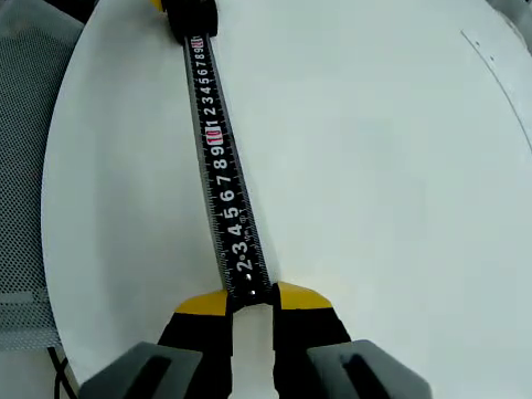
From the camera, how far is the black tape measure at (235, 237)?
12.3 cm

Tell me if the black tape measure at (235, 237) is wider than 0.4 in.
yes

